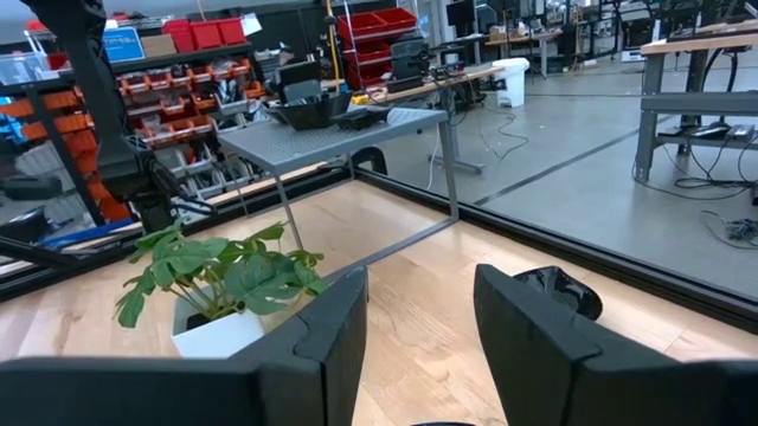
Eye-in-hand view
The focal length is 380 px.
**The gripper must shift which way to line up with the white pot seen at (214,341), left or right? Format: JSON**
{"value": "left"}

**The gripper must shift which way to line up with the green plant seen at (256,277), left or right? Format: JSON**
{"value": "left"}

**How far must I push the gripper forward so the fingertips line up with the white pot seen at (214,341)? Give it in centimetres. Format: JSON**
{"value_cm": 17.1}

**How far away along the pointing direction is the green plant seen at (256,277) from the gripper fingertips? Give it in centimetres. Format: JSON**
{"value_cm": 16.9}

